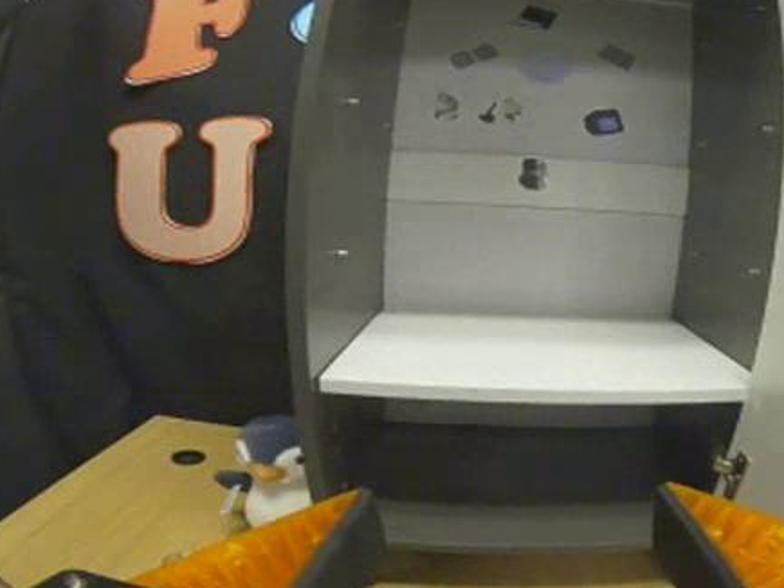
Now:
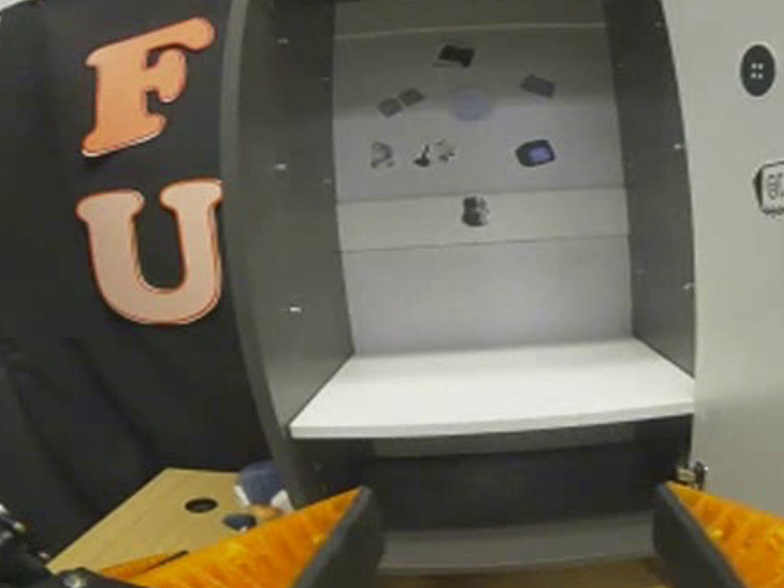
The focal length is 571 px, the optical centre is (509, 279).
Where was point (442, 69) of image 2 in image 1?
[521, 28]
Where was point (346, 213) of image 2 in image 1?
[400, 161]
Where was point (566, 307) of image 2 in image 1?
[611, 282]
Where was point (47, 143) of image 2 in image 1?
[90, 69]
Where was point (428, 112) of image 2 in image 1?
[500, 69]
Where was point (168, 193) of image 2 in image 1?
[208, 128]
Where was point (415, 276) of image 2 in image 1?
[460, 234]
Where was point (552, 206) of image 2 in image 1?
[612, 178]
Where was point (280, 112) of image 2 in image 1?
[359, 51]
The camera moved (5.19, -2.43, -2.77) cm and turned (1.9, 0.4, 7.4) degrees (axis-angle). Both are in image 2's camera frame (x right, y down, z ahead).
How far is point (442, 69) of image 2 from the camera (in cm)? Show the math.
Match in image 1: (521, 28)
Lens distortion: too large to triangulate
Estimated depth: about 69.5 cm
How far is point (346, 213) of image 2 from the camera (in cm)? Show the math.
Match in image 1: (400, 161)
Lens distortion: too large to triangulate
Estimated depth: about 71.9 cm
